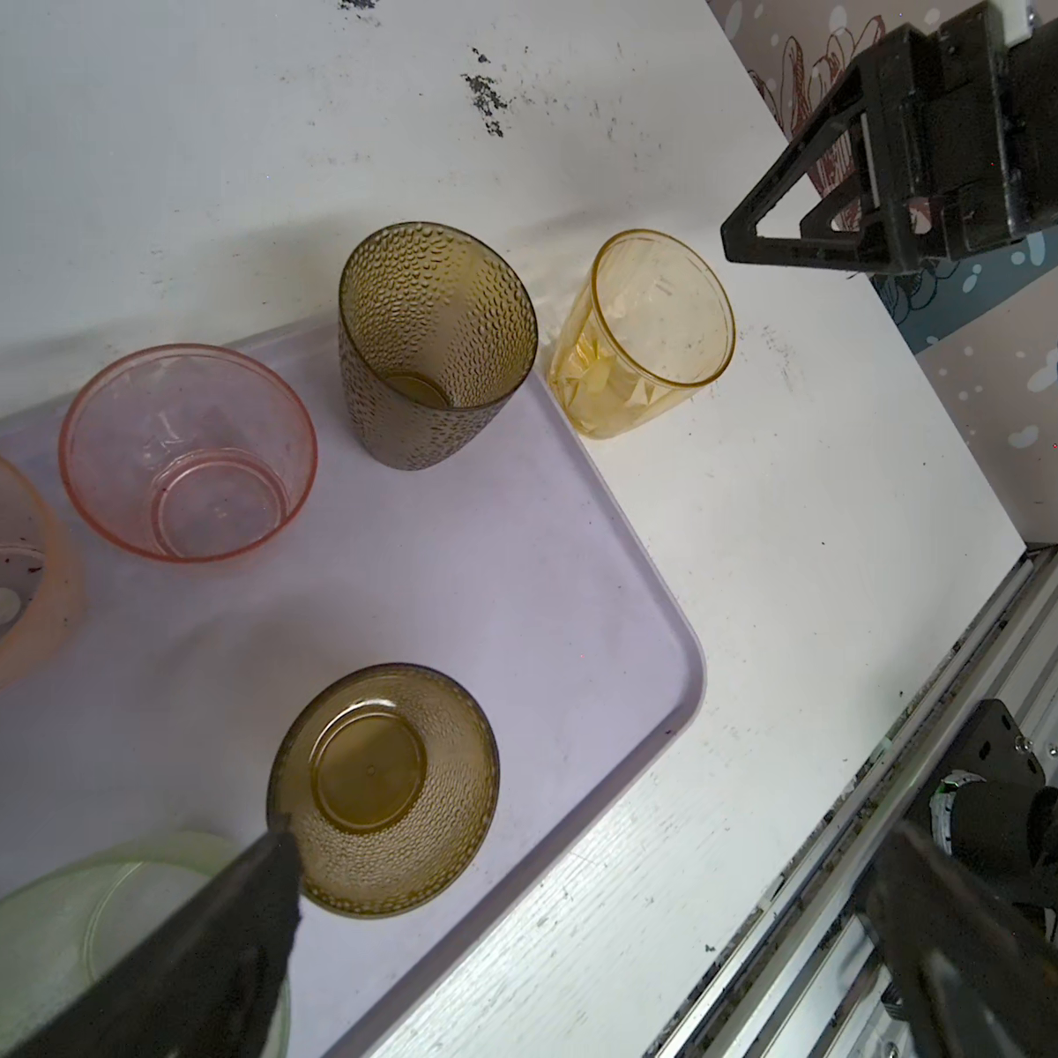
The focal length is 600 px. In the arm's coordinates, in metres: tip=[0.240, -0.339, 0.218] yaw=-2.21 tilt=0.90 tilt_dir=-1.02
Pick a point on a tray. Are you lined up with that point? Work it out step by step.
Tray: pixel (477, 567)
Going straight down, the gripper lands at: (390, 790)
Gap right in the image ≈ 0.033 m
Gap up in the image ≈ 0.099 m
Image right, in the arm's axes = (cos(yaw), sin(yaw)) = (cos(-2.21), sin(-2.21)) = (-0.597, -0.803)
Image up, in the arm's axes = (-sin(yaw), cos(yaw)) = (0.803, -0.597)
Move = gap right × image right + gap up × image up = 0.033 × (-0.597, -0.803) + 0.099 × (0.803, -0.597) = (0.060, -0.086) m
New position = tip + move = (0.240, -0.339) + (0.060, -0.086) = (0.300, -0.425) m
Length of the move = √(0.060² + (-0.086)²) = 0.105 m
Lined up (within 0.02 m)? 0.105 ≥ 0.02, so no
